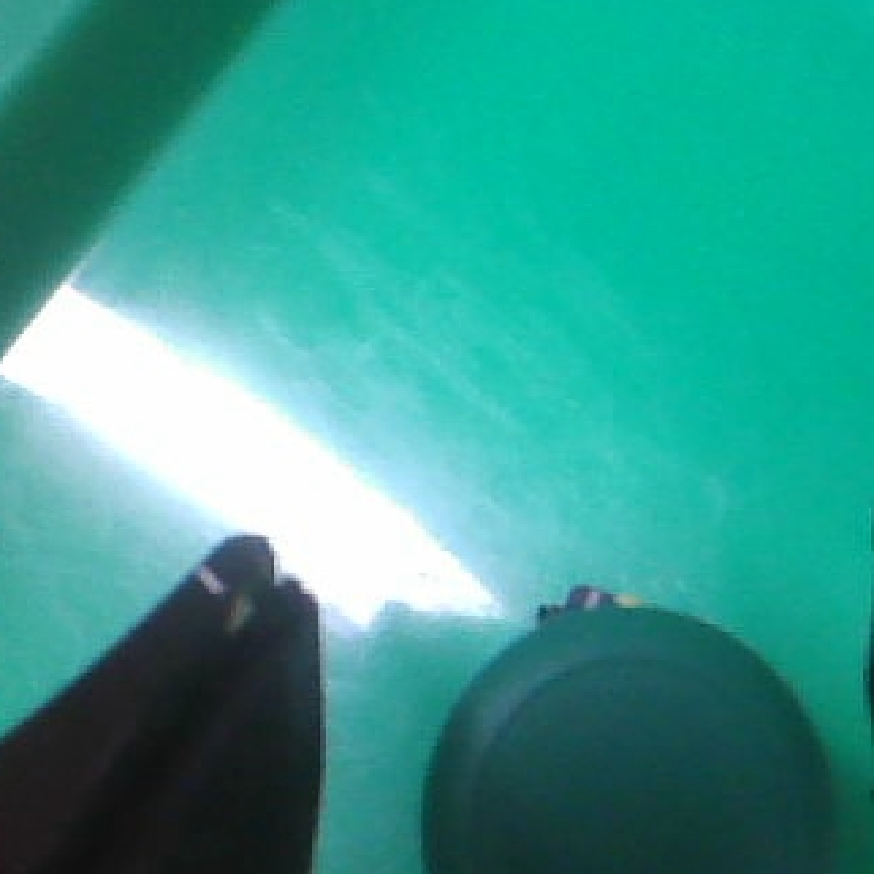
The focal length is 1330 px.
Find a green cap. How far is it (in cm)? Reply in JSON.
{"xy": [625, 783], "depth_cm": 12.5}
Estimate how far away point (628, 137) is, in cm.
22.4
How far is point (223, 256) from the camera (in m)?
0.214
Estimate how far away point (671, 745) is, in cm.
12.6
